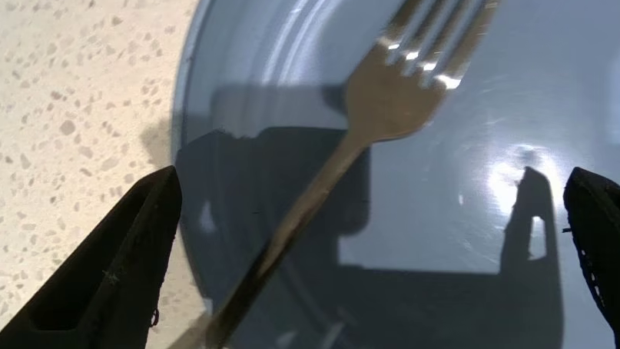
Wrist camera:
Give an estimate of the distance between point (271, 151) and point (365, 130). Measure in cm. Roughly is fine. ~3 centimeters
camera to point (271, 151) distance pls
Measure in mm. ~158 millimeters
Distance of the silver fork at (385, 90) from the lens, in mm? ~154 millimeters
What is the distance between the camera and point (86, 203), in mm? ~174 millimeters
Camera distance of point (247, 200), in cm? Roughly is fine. ~16 centimeters
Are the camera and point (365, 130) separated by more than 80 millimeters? Yes
